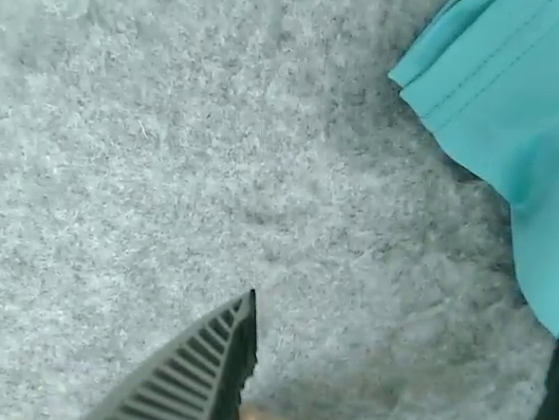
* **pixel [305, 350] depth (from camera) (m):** 0.203
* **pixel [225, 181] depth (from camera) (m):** 0.165
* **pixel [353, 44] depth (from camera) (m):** 0.144
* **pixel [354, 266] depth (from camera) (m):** 0.184
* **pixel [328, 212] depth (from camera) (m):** 0.172
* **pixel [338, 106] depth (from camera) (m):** 0.155
